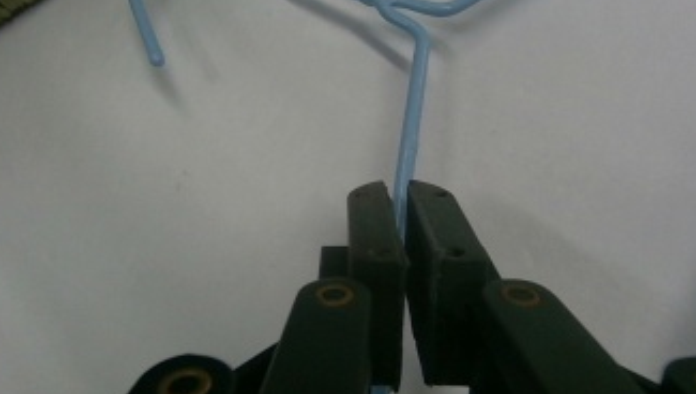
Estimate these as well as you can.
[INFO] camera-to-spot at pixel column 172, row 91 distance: 6.1 inches
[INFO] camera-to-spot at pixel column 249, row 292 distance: 5.0 inches
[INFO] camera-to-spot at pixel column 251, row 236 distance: 5.3 inches
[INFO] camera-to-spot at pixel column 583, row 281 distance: 4.7 inches
